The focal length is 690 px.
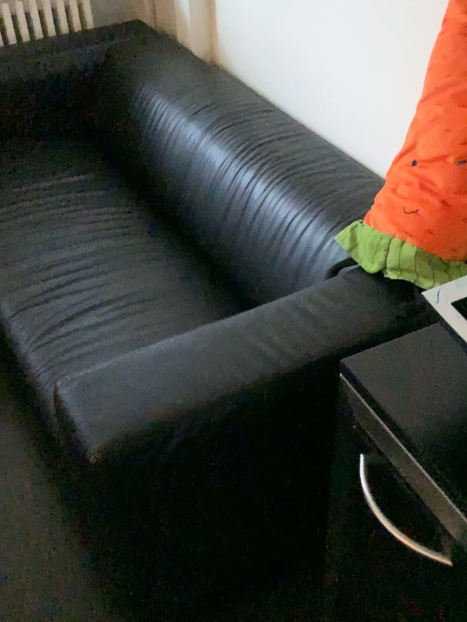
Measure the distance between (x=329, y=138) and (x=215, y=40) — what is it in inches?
28.3

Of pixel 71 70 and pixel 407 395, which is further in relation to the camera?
pixel 71 70

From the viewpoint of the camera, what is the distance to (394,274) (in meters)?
1.24

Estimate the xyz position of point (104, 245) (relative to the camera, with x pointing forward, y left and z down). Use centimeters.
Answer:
(183, 34, -17)

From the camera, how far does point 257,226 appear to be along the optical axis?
161 cm

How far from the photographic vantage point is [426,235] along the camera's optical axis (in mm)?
1190

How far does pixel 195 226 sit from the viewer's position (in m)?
1.83

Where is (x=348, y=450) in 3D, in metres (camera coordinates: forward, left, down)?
(0.87, -0.15, 0.18)

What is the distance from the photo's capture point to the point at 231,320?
1.23 meters

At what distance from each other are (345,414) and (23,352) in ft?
2.83

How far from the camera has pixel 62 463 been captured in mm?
1415

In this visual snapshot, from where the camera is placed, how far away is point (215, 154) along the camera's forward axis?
1.76 m

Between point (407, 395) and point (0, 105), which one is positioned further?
point (0, 105)

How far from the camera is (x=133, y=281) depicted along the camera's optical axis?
1697mm

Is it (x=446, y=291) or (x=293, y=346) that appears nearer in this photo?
(x=446, y=291)

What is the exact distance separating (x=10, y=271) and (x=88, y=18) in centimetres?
130

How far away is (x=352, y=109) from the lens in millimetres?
1615

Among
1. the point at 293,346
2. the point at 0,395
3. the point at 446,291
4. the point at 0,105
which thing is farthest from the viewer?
the point at 0,105

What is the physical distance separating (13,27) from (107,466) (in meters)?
1.94

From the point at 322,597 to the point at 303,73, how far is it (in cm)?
126

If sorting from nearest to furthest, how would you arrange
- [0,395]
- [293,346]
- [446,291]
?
1. [446,291]
2. [293,346]
3. [0,395]

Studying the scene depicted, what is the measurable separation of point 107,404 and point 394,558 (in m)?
0.49

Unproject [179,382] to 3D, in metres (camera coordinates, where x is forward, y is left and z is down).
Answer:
(1.09, 0.08, 0.11)
